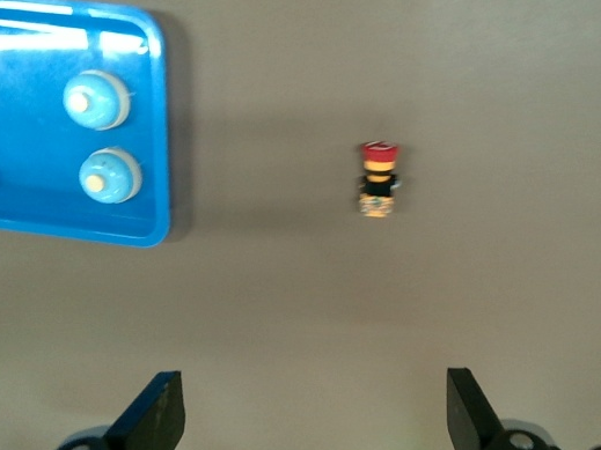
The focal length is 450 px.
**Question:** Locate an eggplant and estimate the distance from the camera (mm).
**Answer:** Not in this picture

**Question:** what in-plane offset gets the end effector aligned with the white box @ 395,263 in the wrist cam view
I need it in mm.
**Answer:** No white box in this image

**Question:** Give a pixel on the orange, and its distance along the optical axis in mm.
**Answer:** Not visible

